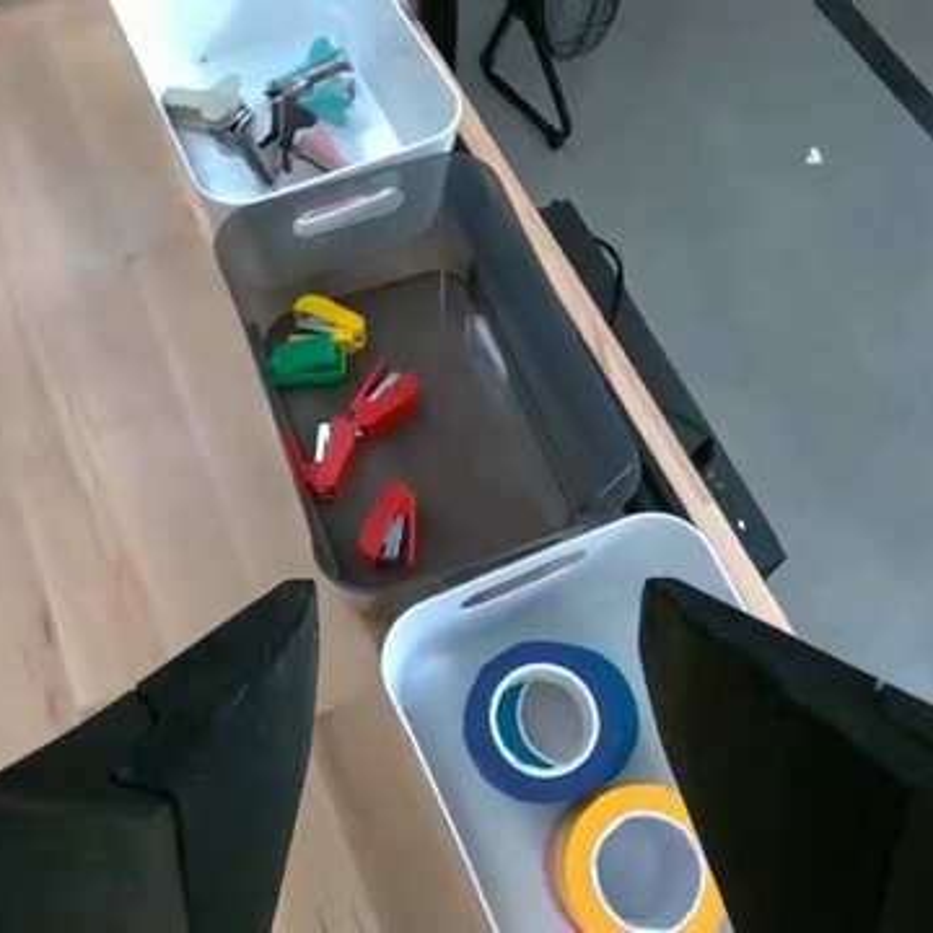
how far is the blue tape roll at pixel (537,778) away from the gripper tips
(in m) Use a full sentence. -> The blue tape roll at pixel (537,778) lies roughly 0.253 metres from the fingertips.
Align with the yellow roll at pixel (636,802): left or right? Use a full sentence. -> To grasp the yellow roll at pixel (636,802), the jaws have to slide right.
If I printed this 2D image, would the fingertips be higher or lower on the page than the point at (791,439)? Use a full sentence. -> The fingertips are lower in the 2D image.
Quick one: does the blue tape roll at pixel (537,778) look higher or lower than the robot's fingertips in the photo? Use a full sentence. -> The blue tape roll at pixel (537,778) is lower in the photo.
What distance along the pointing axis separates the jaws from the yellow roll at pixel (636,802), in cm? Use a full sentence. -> For the fingertips to be even with the yellow roll at pixel (636,802), the arm must advance 14.9 centimetres.
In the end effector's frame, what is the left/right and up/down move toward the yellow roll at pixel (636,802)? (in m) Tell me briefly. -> Move 0.073 metres to the right and 0.169 metres down.
